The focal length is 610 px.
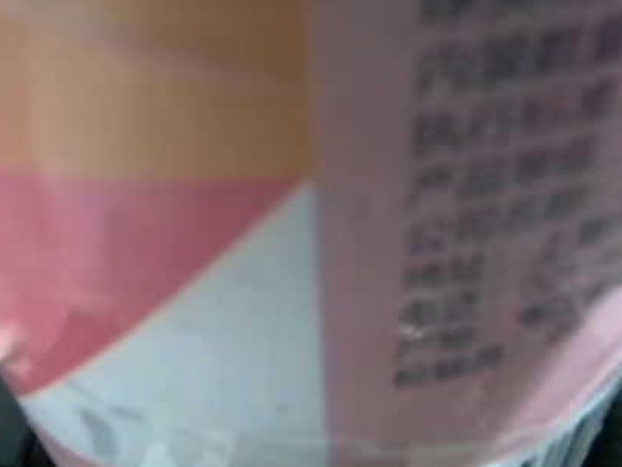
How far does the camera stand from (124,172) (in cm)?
3.7

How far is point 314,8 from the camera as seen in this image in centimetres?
3.4

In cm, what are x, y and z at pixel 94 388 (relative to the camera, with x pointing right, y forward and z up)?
(-1.5, 4.2, -1.1)

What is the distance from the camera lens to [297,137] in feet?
0.12

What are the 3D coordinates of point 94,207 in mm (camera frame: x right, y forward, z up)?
(-14, 38, 2)

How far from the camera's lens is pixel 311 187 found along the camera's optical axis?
37 millimetres

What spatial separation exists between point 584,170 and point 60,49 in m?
0.04

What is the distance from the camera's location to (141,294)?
0.04 m

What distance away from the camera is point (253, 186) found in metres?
0.04

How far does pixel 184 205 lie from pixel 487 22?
21mm

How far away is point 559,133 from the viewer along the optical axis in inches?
1.65

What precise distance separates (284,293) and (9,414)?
0.04m

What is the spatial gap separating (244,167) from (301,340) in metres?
0.01

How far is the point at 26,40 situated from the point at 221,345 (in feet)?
0.07

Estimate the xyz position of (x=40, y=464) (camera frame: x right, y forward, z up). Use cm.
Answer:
(-2.8, 6.1, -2.4)

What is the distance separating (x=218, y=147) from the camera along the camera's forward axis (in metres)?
0.04

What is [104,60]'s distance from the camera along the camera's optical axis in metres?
0.04
